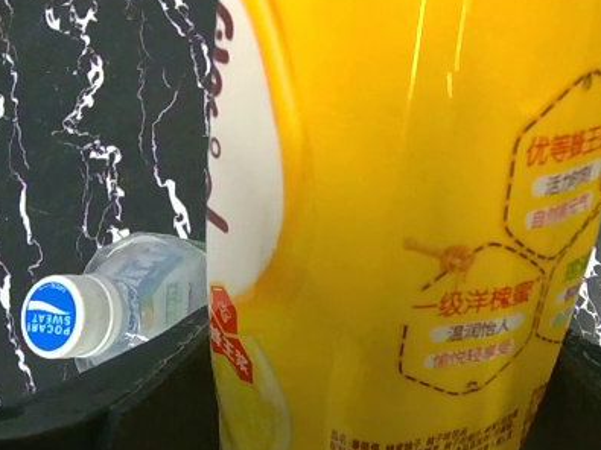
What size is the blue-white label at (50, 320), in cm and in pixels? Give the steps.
Physical span: about 2.3 cm
Edge pixels: (50, 283), (50, 350)
Span in pixels = 350 - 283 = 67 px
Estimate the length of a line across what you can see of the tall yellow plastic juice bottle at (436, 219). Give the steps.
Physical span: about 5.3 cm
Edge pixels: (209, 197), (597, 235)
Span in pixels = sqrt((597 - 209)^2 + (235 - 197)^2) = 390 px
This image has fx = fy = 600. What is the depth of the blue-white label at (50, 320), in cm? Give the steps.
Depth = focal length * physical span / span in pixels = 600 * 2.3 / 67 = 20.6 cm
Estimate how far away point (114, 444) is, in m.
0.074
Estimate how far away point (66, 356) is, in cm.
20.9
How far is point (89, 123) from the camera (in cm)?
47.3
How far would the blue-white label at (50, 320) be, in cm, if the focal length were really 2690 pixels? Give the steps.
Depth = focal length * physical span / span in pixels = 2690 * 2.3 / 67 = 92.3 cm
